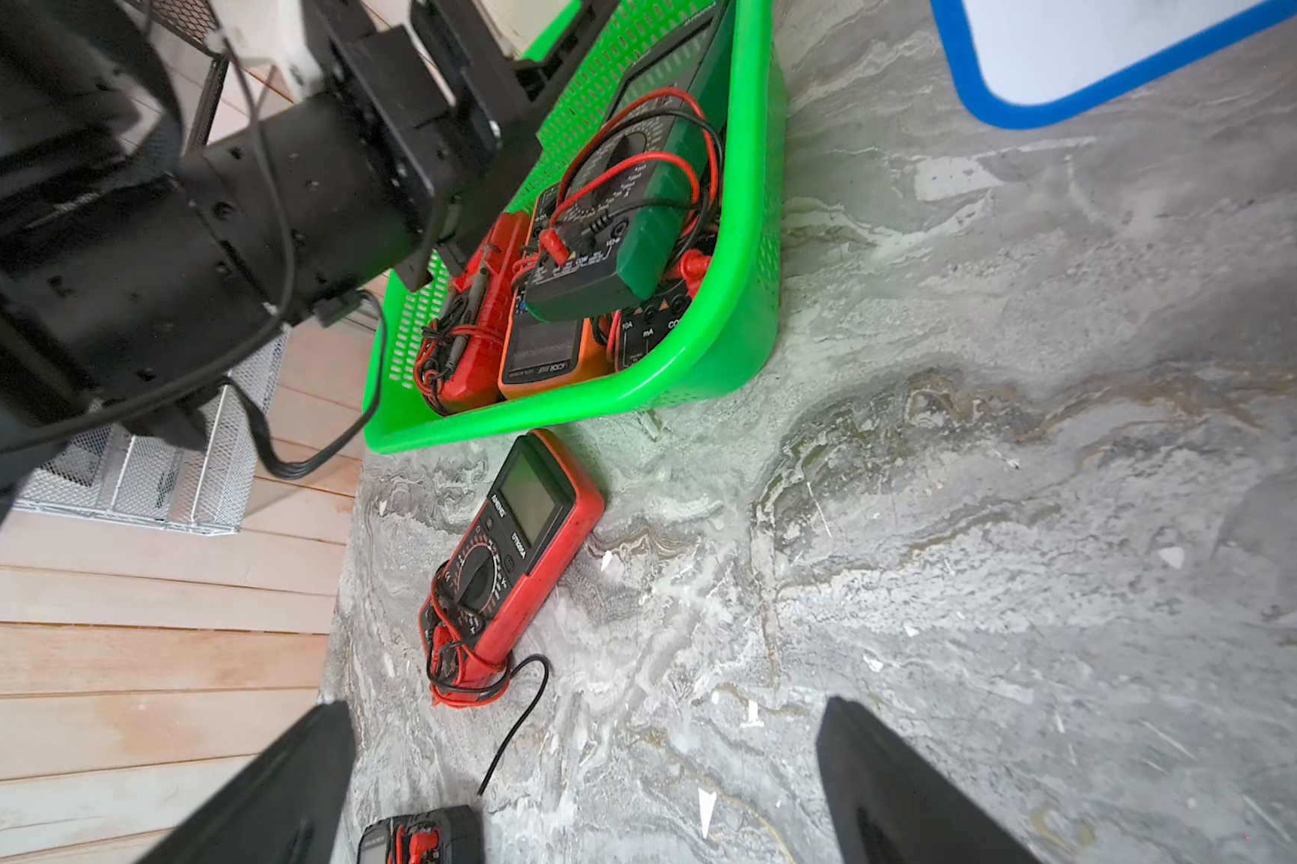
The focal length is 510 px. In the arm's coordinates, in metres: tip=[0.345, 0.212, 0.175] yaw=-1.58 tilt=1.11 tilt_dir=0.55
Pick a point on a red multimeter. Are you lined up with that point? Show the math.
Red multimeter: pixel (540, 509)
Where the gripper would land if it went straight down: (898, 706)
Gap right in the image: about -0.186 m
Gap up in the image: about 0.105 m
Image right, in the arm's axes = (cos(yaw), sin(yaw)) = (cos(-1.58), sin(-1.58)) = (-0.009, -1.000)
Image up, in the arm's axes = (-sin(yaw), cos(yaw)) = (1.000, -0.009)
Move = gap right * image right + gap up * image up = -0.186 * (-0.009, -1.000) + 0.105 * (1.000, -0.009) = (0.107, 0.185) m
Target = tip + move = (0.345, 0.212) + (0.107, 0.185) = (0.452, 0.397) m
Length of the move = sqrt(0.107^2 + 0.185^2) = 0.214 m
Lined up (within 0.02 m)? 0.214 >= 0.02, so no
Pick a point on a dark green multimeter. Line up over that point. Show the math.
Dark green multimeter: pixel (611, 274)
Where the gripper would land if it went straight down: (898, 706)
Gap right in the image: about -0.044 m
Gap up in the image: about 0.160 m
Image right, in the arm's axes = (cos(yaw), sin(yaw)) = (cos(-1.58), sin(-1.58)) = (-0.009, -1.000)
Image up, in the arm's axes = (-sin(yaw), cos(yaw)) = (1.000, -0.009)
Move = gap right * image right + gap up * image up = -0.044 * (-0.009, -1.000) + 0.160 * (1.000, -0.009) = (0.160, 0.043) m
Target = tip + move = (0.345, 0.212) + (0.160, 0.043) = (0.505, 0.255) m
Length of the move = sqrt(0.160^2 + 0.043^2) = 0.166 m
Lined up before the move (within 0.02 m)? 0.166 >= 0.02, so no
